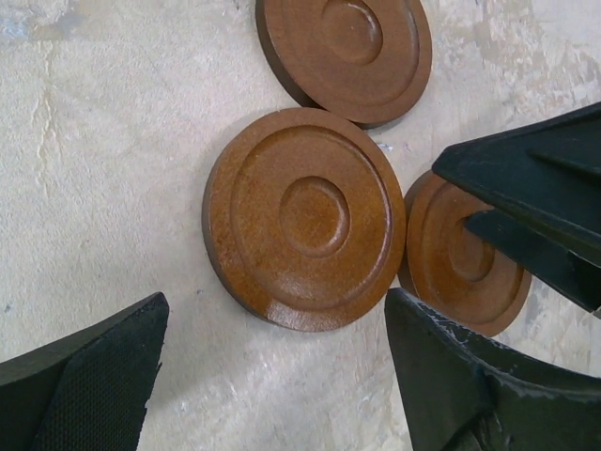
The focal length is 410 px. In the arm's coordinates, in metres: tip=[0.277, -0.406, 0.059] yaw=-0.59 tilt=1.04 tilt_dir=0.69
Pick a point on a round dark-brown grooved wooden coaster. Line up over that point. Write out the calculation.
Round dark-brown grooved wooden coaster: pixel (303, 202)
Going straight down, the gripper lands at: (249, 296)
Error right in the picture ≈ 0.028 m
Error up in the picture ≈ 0.046 m
Picture right, in the arm's axes = (cos(yaw), sin(yaw)) = (cos(-0.59), sin(-0.59)) = (0.831, -0.556)
Picture up, in the arm's axes = (-sin(yaw), cos(yaw)) = (0.556, 0.831)
Move = error right × picture right + error up × picture up = 0.028 × (0.831, -0.556) + 0.046 × (0.556, 0.831) = (0.049, 0.023) m
New position = tip + move = (0.277, -0.406) + (0.049, 0.023) = (0.326, -0.383) m
Length of the move = √(0.049² + 0.023²) = 0.054 m
Lined up already (within 0.02 m)? 0.054 ≥ 0.02, so no
